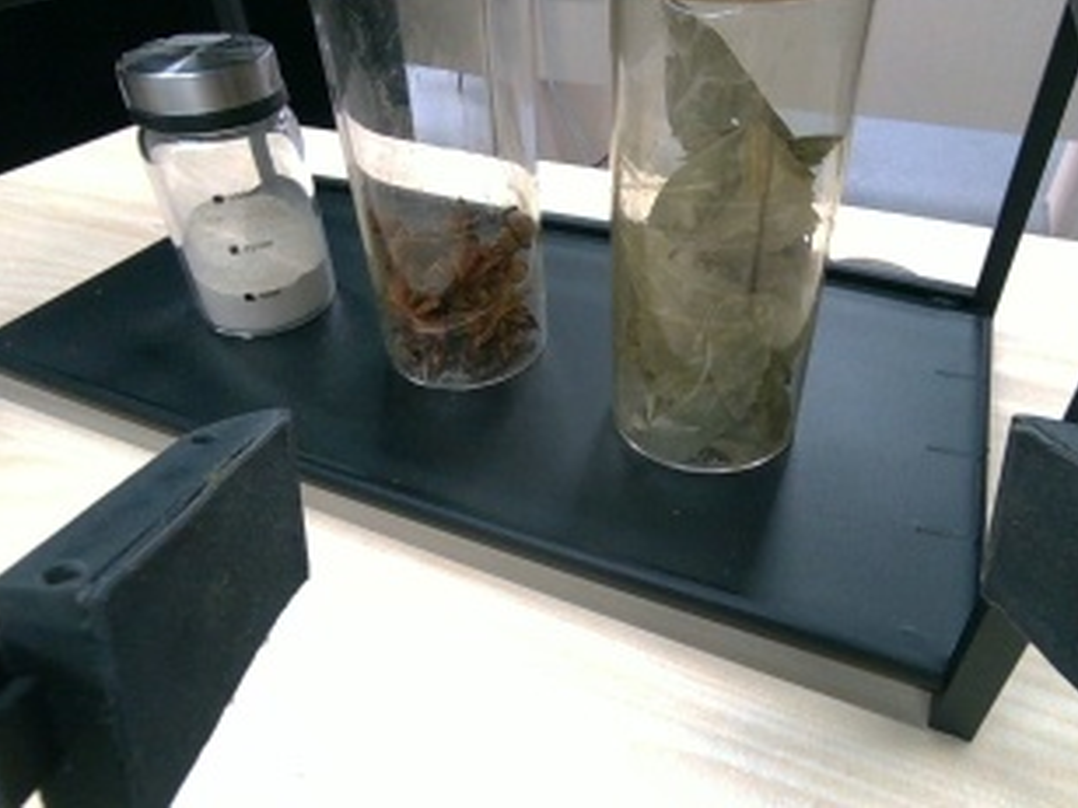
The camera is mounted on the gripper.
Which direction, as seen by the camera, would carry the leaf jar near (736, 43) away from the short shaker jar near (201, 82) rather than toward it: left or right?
right

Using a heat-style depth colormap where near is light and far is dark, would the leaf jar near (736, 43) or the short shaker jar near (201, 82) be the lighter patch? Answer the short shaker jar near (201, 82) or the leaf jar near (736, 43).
the leaf jar

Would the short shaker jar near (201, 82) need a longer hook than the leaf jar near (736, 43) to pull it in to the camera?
yes

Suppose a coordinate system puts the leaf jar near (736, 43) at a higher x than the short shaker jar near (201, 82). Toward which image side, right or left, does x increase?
right

